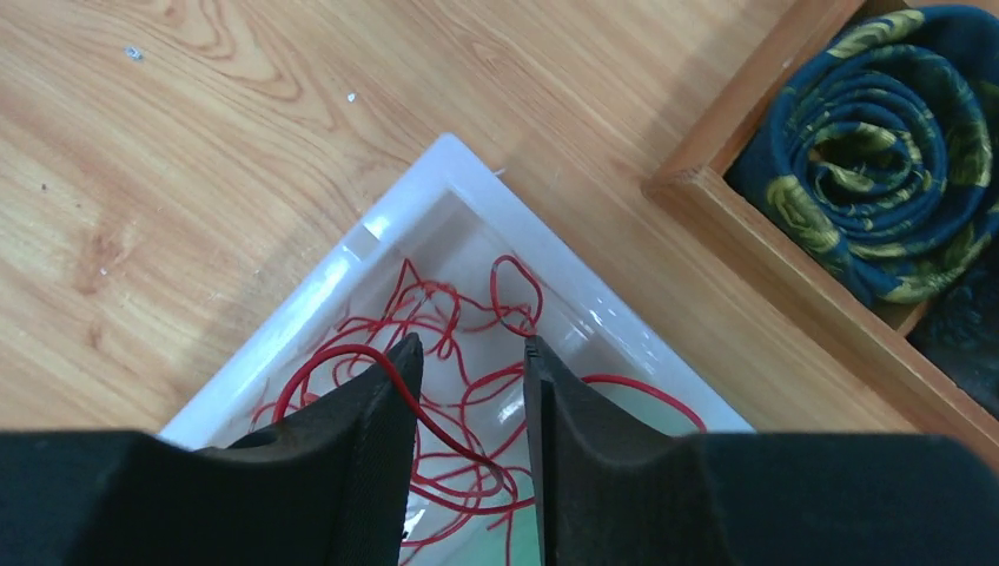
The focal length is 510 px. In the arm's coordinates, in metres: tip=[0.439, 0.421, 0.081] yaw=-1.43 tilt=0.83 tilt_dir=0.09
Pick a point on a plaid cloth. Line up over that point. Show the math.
Plaid cloth: at (865, 168)
Where the gripper would land: (471, 323)
Error right in the picture ≈ 0.139 m
Error up in the picture ≈ 0.059 m
Picture right, in the arm's axes = (cos(yaw), sin(yaw)) = (cos(-1.43), sin(-1.43)) = (0.140, -0.990)
Picture up, in the arm's axes = (-sin(yaw), cos(yaw)) = (0.990, 0.140)
Move = error right * picture right + error up * picture up = 0.139 * (0.140, -0.990) + 0.059 * (0.990, 0.140) = (0.078, -0.129) m
Goal = tip + move = (0.439, 0.421) + (0.078, -0.129) = (0.517, 0.292) m
Distance to move = sqrt(0.078^2 + (-0.129)^2) = 0.151 m
Already lined up (within 0.02 m)? 0.151 >= 0.02, so no
